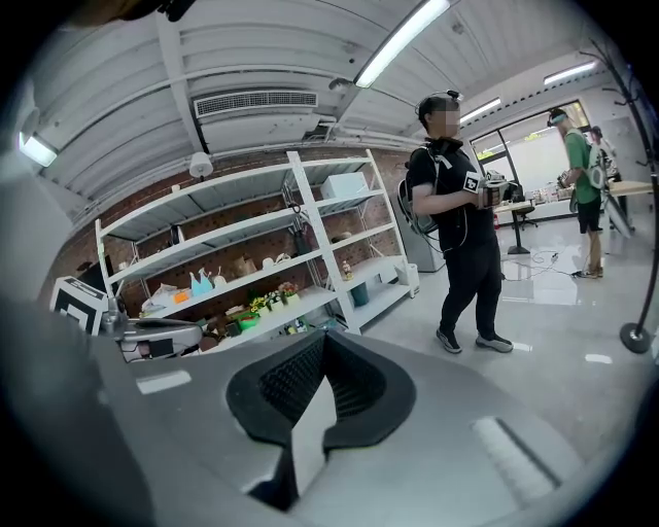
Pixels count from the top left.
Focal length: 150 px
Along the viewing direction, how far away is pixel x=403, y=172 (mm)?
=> about 2825 millimetres
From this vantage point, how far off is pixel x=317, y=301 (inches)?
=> about 51.3 inches
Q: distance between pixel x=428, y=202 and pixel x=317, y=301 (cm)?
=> about 107.3 centimetres
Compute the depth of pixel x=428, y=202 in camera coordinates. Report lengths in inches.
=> about 25.8 inches
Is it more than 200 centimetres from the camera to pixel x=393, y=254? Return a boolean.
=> true
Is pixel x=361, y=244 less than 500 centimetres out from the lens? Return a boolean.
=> true
